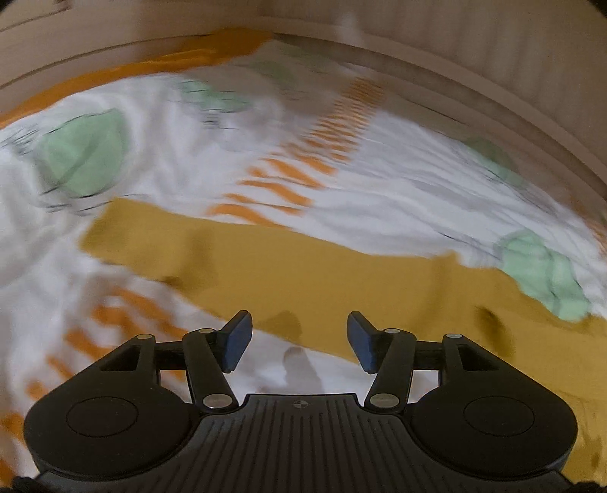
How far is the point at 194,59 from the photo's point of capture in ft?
1.65

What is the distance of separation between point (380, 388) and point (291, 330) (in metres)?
0.13

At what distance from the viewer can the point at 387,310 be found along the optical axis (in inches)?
8.43

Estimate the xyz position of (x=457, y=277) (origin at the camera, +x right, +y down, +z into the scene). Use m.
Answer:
(0.162, 0.026, 0.257)

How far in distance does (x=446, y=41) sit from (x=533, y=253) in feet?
2.71

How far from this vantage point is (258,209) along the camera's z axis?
28.5 centimetres

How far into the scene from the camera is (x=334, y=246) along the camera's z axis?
262 mm

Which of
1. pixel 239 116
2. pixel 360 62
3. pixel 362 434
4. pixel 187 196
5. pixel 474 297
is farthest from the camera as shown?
pixel 360 62

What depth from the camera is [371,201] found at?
334mm

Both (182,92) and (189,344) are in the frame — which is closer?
(189,344)

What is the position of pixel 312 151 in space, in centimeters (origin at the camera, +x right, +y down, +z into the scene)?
(1.8, -14.8, 39.7)

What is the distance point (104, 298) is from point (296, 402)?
0.562 feet

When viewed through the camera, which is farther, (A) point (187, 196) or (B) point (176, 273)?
(A) point (187, 196)

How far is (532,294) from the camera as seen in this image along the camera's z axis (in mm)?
275

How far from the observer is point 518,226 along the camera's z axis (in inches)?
14.65

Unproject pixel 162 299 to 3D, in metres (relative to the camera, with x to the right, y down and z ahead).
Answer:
(-0.100, 0.034, 0.187)

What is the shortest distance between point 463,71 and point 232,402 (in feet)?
3.55

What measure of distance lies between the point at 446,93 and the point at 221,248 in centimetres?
98.7

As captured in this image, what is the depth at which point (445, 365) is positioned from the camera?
0.241 feet

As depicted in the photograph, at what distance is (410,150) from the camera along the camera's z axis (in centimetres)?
51.2

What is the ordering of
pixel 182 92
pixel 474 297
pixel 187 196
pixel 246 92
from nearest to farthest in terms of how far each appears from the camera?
pixel 474 297 < pixel 187 196 < pixel 182 92 < pixel 246 92

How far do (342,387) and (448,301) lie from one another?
12.6cm

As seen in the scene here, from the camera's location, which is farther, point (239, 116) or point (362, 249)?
point (239, 116)
